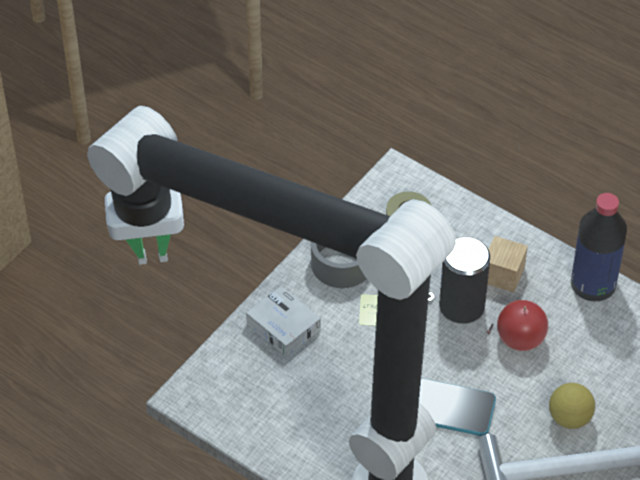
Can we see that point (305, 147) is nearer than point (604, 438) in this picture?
No

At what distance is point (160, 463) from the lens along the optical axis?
142.66 inches

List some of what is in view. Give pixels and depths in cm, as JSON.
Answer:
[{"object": "bottle", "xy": [599, 250], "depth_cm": 273.8}, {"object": "ball", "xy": [572, 405], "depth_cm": 264.6}]

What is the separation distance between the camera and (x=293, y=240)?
3.954 m

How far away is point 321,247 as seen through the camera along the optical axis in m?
2.880

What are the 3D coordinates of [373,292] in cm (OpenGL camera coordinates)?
(7.7, -7.6, -284.0)

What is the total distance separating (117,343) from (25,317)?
0.193 m

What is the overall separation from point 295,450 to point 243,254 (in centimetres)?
129.2

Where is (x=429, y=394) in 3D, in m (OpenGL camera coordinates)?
(0.151, -0.213, -2.718)

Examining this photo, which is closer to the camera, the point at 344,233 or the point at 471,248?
the point at 344,233

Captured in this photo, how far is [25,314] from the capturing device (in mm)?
3838

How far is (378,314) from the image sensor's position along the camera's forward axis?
2.287m

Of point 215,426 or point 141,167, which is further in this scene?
point 215,426

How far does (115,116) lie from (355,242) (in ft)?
6.648

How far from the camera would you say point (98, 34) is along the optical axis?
4319mm

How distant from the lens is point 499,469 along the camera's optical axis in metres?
2.621

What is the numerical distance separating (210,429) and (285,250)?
1271mm

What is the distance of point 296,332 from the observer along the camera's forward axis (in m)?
2.761
